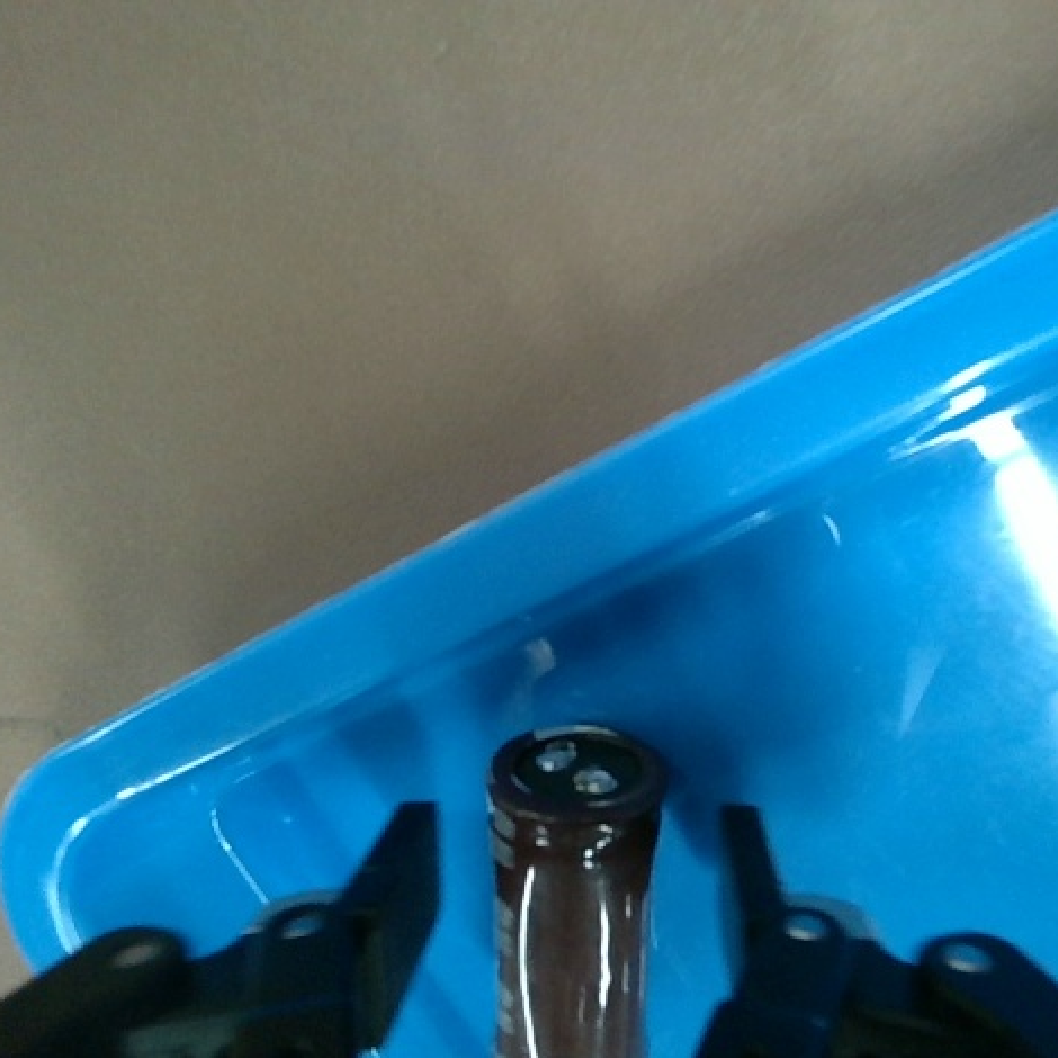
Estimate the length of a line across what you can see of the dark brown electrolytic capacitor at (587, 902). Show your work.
Physical size ~ 2.3 cm
Endpoints: (496, 902), (649, 902)
Size in the image = 649 - 496 = 153 px
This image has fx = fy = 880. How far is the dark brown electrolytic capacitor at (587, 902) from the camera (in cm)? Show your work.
Depth = focal length * physical size / size in the image = 880 * 2.3 / 153 = 13.2 cm
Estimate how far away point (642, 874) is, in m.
0.13
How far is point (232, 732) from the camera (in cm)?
12.9
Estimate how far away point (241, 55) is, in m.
0.14
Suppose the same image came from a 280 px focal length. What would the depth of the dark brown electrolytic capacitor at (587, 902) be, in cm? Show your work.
Depth = focal length * physical size / size in the image = 280 * 2.3 / 153 = 4.2 cm
